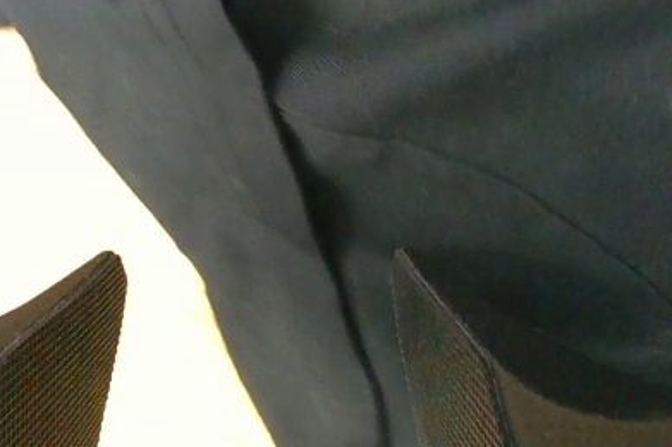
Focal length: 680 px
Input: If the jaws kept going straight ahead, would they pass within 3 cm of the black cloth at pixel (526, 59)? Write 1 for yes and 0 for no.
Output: 0
